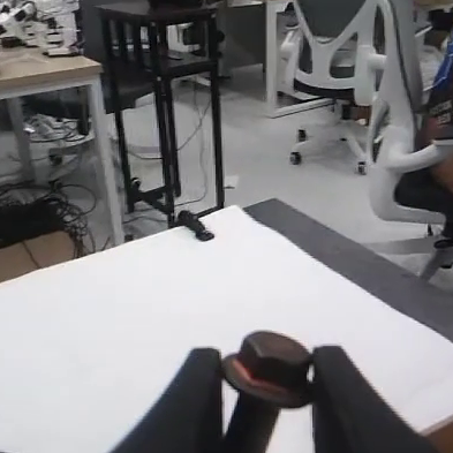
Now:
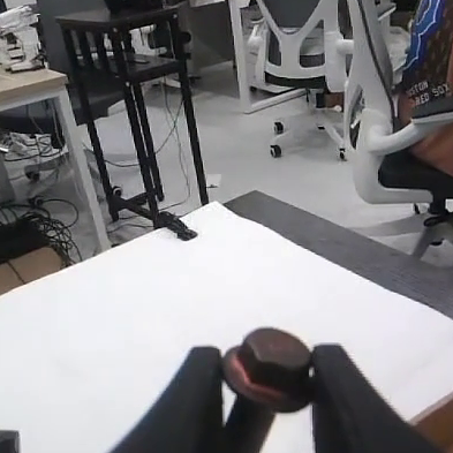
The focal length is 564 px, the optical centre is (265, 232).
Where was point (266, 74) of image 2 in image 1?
[295, 81]
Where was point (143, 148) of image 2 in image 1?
[167, 142]
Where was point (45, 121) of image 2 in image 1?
[75, 107]
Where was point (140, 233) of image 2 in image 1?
[155, 228]
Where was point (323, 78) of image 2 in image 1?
[351, 91]
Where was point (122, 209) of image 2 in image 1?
[139, 201]
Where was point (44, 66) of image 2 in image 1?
[80, 53]
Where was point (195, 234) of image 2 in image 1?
[212, 236]
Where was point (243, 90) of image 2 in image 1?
[271, 94]
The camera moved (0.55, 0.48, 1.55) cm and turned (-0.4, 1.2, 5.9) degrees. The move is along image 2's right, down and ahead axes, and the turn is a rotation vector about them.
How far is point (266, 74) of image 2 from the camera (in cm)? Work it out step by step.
Same point in image 1: (295, 81)
Lens distortion: small
Corrected for the turn = (295, 81) rotated by (0.4, -1.2, -5.9) degrees = (267, 75)
Parallax in x = 267 - 266 = 1 px, too small to triangulate
Estimated depth ≈ 289.3 cm
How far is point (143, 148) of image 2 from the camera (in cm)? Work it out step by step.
Same point in image 1: (167, 142)
Lens distortion: small
Corrected for the turn = (167, 142) rotated by (0.4, -1.2, -5.9) degrees = (146, 149)
Parallax in x = 146 - 143 = 3 px, too small to triangulate
Estimated depth ≈ 216.4 cm
